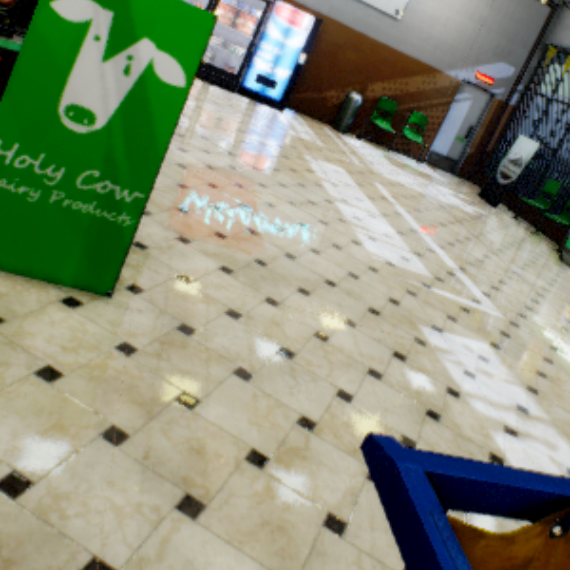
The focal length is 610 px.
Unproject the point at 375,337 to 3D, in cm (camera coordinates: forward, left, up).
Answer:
(457, -68, -36)

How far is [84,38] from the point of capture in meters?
3.19

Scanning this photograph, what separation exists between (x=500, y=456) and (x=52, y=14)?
3548 mm

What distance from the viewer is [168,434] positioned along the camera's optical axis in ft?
9.51

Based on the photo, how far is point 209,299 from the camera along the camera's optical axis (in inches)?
162

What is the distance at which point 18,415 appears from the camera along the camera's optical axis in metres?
2.68

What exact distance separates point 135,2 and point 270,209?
3.25 meters

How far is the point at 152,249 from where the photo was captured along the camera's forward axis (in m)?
4.42

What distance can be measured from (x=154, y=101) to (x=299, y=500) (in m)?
2.15

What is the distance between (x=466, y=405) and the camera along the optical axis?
419 cm

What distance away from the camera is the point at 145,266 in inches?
164

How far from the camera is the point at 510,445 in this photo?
394cm

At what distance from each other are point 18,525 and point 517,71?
1450cm

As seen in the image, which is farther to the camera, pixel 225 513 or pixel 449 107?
pixel 449 107

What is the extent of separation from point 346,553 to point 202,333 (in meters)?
1.50

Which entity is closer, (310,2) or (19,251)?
(19,251)

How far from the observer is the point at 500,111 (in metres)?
14.2

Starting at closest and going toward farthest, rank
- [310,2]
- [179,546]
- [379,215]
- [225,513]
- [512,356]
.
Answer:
[179,546], [225,513], [512,356], [379,215], [310,2]

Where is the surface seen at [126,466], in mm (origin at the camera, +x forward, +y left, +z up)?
(2657, 594, -673)

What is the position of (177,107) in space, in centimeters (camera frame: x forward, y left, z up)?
(340, 60, 101)

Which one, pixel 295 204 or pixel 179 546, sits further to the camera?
pixel 295 204

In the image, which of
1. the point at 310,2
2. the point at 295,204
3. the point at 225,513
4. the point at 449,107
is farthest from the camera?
the point at 449,107

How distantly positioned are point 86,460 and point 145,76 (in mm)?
1920
